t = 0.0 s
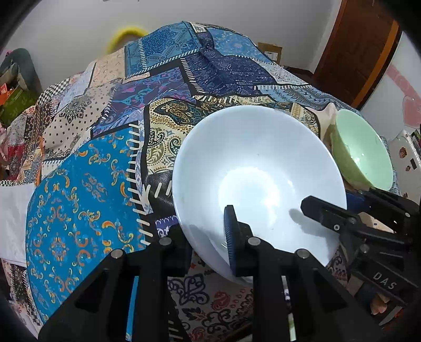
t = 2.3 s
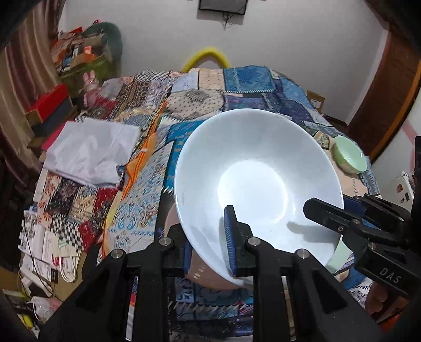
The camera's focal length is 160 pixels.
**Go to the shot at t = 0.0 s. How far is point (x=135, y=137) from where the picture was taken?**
16.3 cm

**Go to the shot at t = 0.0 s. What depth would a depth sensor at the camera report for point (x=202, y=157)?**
12.4 cm

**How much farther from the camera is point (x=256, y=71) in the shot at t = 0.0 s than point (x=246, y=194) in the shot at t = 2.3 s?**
18.6 cm

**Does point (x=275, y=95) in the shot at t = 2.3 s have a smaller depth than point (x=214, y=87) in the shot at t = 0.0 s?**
Nope

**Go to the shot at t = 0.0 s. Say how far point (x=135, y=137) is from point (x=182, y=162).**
9.5 cm

